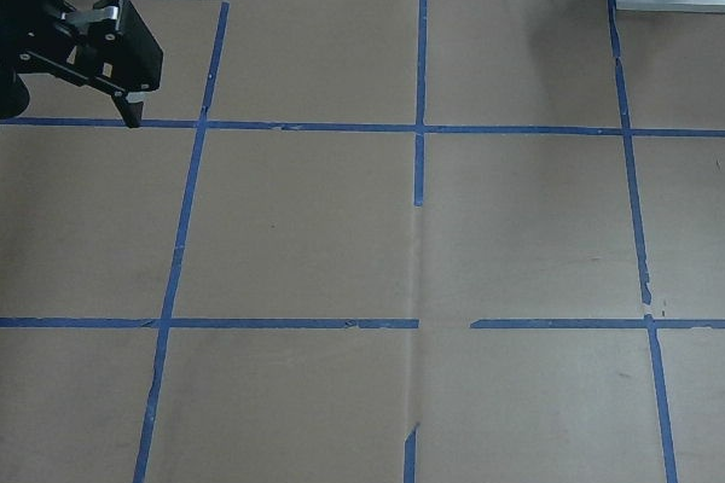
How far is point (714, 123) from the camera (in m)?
0.99
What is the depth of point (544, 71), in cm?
102.6
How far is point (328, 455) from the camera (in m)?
0.78
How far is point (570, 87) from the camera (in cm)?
100.9
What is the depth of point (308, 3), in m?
1.05
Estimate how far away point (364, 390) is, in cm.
81.7
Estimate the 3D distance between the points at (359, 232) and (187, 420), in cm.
25.1
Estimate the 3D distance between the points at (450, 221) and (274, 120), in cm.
24.1
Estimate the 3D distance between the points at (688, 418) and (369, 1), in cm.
62.4
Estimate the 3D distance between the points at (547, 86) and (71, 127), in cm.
54.7
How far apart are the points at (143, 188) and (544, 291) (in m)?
0.45
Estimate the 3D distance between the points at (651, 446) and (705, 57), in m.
0.49
